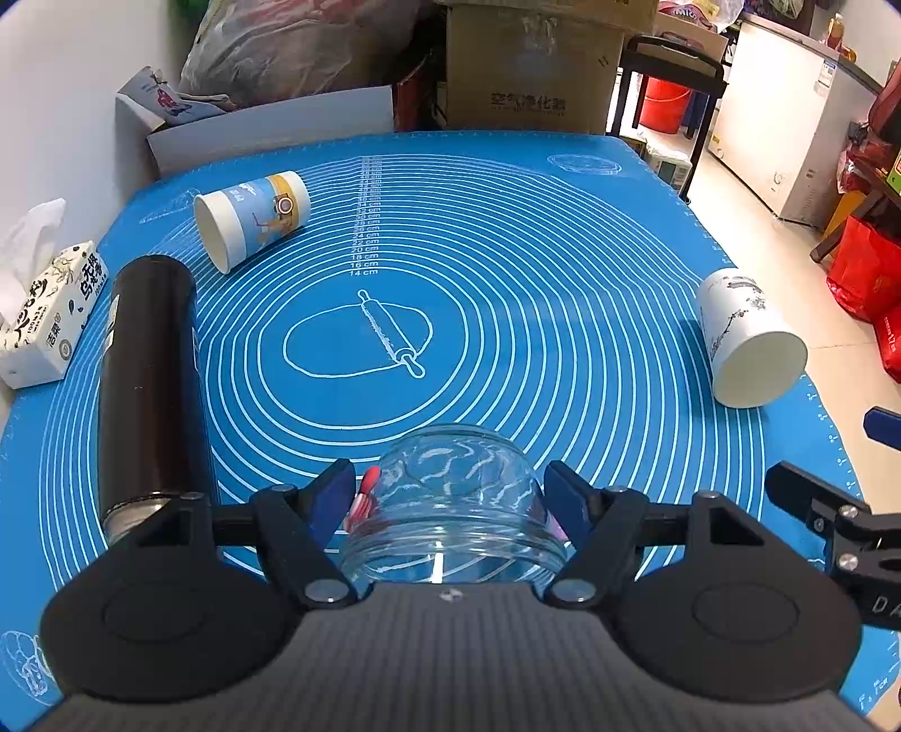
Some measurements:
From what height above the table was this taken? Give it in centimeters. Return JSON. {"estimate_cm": 20.2}
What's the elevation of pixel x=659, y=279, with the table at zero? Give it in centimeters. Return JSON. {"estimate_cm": 0.0}
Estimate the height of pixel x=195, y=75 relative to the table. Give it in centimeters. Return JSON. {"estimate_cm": 12.5}
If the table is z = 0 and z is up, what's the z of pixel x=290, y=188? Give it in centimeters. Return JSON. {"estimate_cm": 4.6}
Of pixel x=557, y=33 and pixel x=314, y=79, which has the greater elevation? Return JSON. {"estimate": "pixel x=557, y=33"}
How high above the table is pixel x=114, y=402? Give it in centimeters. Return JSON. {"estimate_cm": 6.3}
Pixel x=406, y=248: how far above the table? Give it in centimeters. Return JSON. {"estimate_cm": 0.0}
